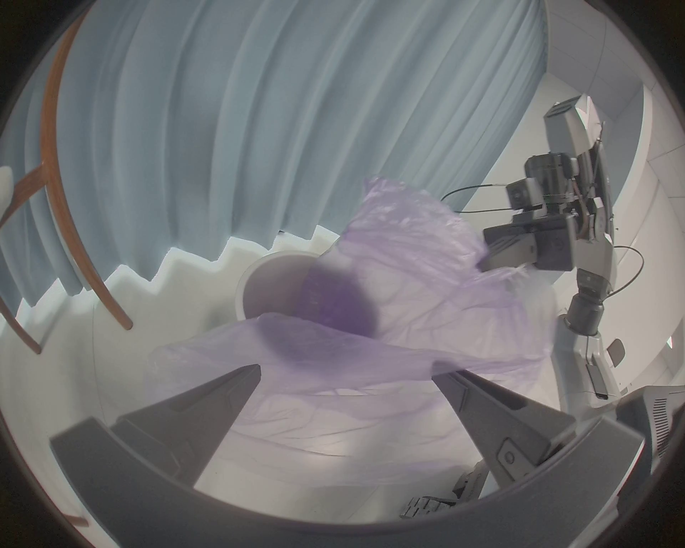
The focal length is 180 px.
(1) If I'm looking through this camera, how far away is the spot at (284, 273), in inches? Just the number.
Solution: 13.4
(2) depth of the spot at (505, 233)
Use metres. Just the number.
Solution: 0.148
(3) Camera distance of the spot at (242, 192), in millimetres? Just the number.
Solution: 475
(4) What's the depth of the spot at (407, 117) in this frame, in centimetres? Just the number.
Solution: 52.4
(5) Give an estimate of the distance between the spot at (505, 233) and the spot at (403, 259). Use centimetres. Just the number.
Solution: 13.2
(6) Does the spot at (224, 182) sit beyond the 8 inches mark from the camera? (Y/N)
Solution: Y.
